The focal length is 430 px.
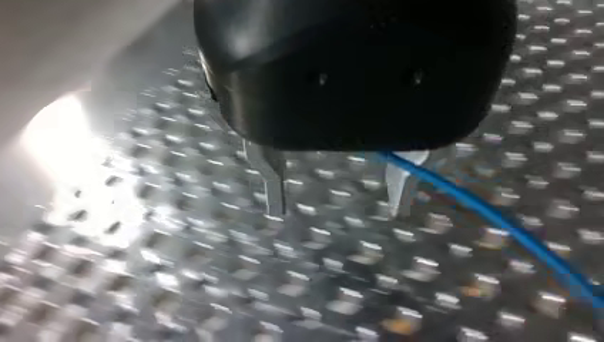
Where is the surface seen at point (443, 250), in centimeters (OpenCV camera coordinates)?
(4.9, 2.4, 15.7)

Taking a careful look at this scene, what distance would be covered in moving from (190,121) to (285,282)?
0.107 metres

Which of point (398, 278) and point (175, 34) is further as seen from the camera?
point (175, 34)

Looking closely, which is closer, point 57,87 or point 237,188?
point 237,188

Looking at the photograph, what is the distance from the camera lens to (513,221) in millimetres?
160

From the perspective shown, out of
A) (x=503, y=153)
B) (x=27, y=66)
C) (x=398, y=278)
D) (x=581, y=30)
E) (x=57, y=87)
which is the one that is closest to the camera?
(x=398, y=278)

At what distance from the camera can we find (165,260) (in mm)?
169

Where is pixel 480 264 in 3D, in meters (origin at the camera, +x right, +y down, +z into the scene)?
(0.061, 0.028, 0.151)

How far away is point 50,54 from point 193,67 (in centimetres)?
10.8

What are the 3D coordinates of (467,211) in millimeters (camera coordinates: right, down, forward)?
(61, 10, 165)

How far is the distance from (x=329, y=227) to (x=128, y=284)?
0.259 feet

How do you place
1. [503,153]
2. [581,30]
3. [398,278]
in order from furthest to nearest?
1. [581,30]
2. [503,153]
3. [398,278]

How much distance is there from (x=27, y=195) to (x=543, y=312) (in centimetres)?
21.6

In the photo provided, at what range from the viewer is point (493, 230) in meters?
0.159

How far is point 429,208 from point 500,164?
0.038 meters

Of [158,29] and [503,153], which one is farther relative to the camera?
[158,29]

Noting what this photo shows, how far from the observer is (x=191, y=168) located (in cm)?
19.9

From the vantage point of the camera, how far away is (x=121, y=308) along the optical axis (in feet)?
0.515

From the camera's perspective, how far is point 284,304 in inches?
5.93

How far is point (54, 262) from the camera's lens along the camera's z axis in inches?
6.84

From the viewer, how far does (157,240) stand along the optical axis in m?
0.175

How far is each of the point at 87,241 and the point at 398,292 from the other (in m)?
0.126

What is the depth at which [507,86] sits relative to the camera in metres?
0.208
